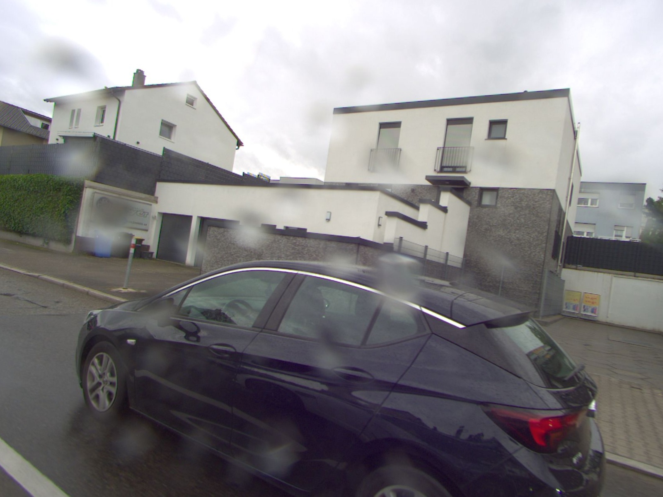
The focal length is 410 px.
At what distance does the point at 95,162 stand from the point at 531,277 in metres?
18.0

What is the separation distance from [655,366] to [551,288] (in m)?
7.33

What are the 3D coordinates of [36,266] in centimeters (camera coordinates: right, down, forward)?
(-863, 52, 1261)

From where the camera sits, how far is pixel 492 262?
51.0ft

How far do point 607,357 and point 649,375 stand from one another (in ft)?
5.30

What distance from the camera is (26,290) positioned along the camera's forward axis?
8.71m

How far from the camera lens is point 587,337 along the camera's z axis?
490 inches

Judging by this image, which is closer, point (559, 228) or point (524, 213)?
point (524, 213)

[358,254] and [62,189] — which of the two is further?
[62,189]

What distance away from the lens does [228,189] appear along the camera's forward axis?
17081 mm

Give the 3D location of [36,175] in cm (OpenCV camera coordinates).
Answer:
(-1328, -316, 1954)

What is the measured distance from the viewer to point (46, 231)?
1818 cm

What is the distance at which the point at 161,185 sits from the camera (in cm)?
1964

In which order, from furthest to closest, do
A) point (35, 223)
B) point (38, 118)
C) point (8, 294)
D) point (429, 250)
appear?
point (38, 118) > point (35, 223) > point (429, 250) > point (8, 294)

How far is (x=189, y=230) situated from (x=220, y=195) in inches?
99.1

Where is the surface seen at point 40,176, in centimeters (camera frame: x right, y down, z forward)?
(-1294, -310, 1930)

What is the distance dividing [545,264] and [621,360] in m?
6.36

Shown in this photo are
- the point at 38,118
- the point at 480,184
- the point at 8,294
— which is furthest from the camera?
the point at 38,118

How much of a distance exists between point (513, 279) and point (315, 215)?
7747 mm

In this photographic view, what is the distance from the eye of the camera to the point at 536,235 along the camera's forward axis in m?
14.8

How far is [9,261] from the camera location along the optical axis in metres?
13.3

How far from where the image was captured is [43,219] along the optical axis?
1839 centimetres

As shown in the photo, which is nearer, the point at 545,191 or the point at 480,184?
the point at 545,191
